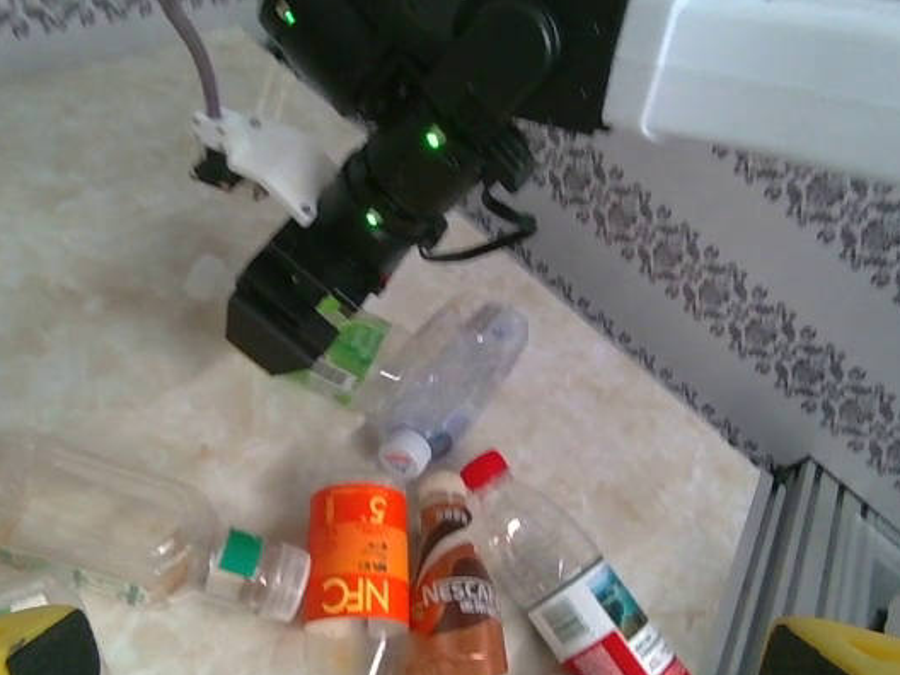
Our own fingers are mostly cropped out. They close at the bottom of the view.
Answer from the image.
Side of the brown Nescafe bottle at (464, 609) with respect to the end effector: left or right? right
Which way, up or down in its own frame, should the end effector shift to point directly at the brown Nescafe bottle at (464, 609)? down
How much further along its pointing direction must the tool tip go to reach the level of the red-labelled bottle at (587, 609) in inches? 9.5
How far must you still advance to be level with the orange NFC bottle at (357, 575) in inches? 8.3
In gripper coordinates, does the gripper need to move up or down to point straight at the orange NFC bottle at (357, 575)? down
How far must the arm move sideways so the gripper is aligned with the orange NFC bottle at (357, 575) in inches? left: 1.4
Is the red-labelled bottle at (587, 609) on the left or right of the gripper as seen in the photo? right
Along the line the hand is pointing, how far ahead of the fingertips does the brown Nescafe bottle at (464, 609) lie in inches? 8.5
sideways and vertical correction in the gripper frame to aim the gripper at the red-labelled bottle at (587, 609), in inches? right: 3.8, then down: 8.6
